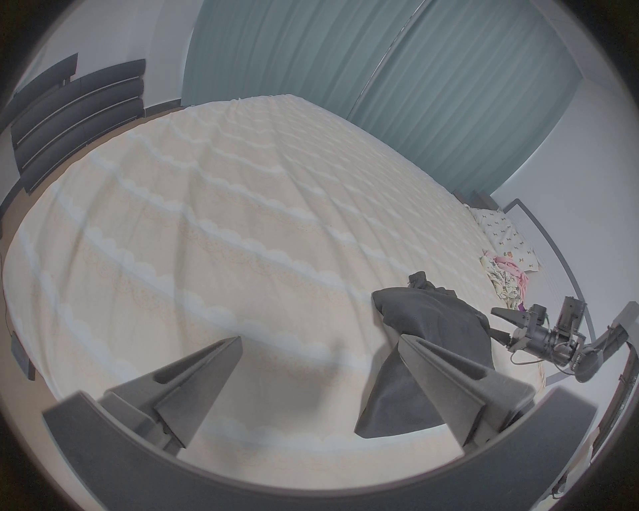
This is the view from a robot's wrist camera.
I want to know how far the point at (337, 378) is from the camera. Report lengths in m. 0.132 meters
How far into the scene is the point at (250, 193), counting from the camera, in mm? 211 millimeters
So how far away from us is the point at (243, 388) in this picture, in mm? 100 millimeters
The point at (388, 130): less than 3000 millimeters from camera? yep
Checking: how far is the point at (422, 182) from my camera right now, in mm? 766 millimeters
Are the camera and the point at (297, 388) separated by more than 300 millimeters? nope
